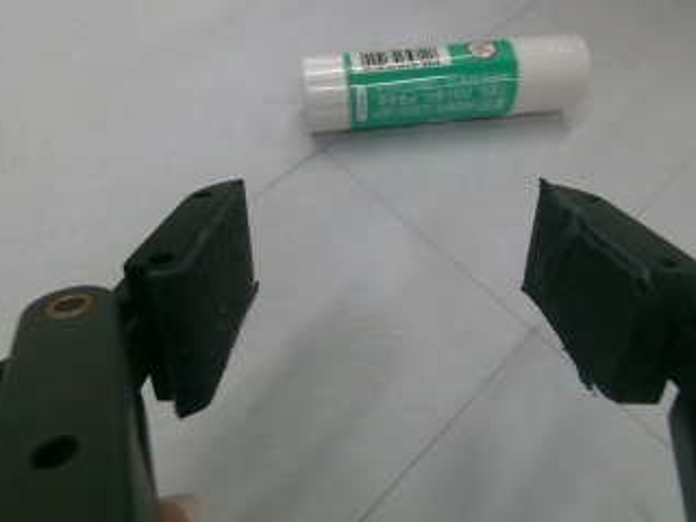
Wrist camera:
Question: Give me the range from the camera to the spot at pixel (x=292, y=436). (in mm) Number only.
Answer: 122

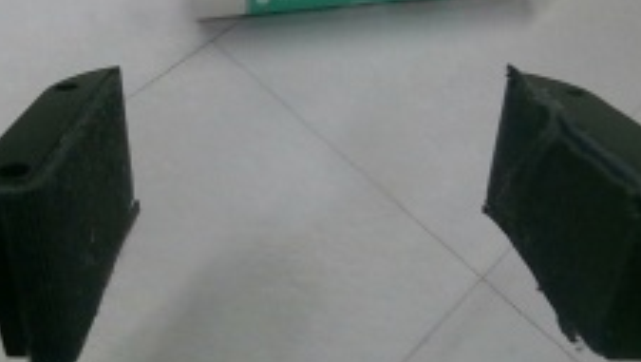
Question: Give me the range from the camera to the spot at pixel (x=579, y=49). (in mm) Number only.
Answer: 173

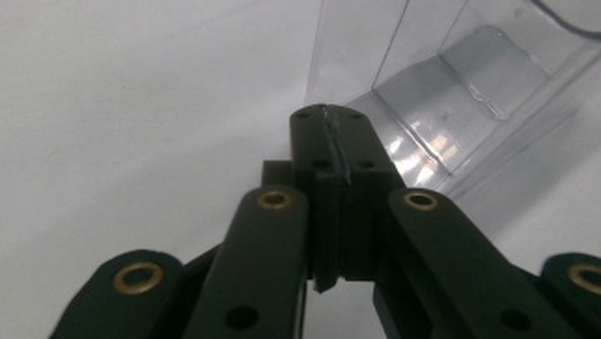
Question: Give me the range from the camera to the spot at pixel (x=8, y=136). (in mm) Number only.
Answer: 149

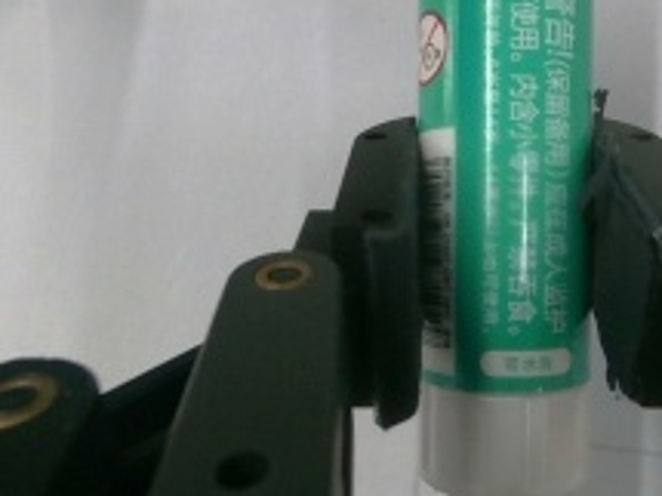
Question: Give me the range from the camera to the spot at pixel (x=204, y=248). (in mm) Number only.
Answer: 165

